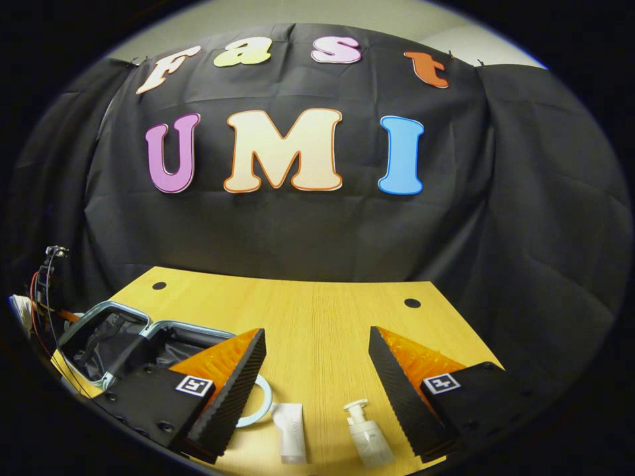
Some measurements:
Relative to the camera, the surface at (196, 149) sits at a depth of 56 cm.
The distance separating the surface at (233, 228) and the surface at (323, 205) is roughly 31 cm.
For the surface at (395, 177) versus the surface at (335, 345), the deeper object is the surface at (395, 177).
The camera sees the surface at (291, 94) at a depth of 54 cm.
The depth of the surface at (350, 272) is 74 cm.
